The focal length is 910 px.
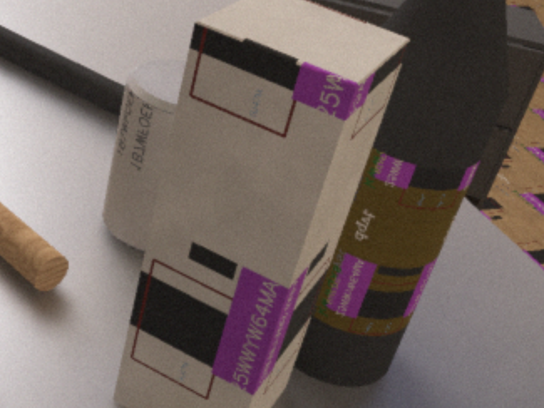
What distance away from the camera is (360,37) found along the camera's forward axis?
39.1 cm

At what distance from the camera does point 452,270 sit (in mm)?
667

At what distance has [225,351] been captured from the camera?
42.6cm

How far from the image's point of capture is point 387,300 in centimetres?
49.7

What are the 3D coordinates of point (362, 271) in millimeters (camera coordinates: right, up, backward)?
(48, -36, -487)

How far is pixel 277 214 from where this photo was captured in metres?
0.38

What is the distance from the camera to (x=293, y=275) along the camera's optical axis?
39.3cm

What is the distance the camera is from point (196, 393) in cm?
44.4

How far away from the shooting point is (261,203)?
0.38m

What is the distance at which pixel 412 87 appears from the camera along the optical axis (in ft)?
1.43
